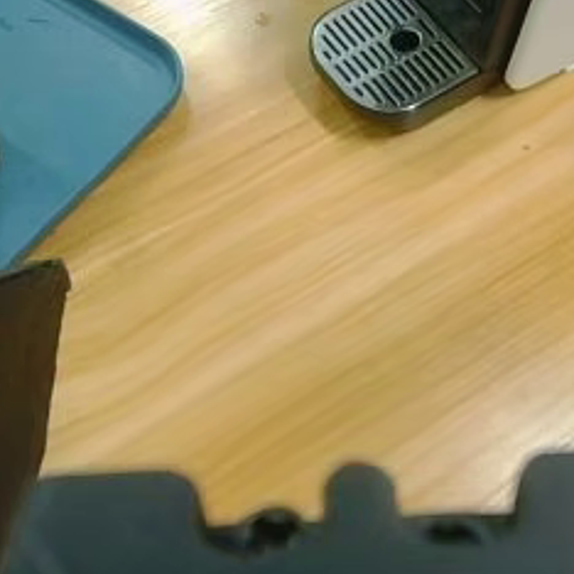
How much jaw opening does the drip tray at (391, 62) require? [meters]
That'd be about 0.089 meters.
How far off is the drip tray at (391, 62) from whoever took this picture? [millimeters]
Close to 412 millimeters.
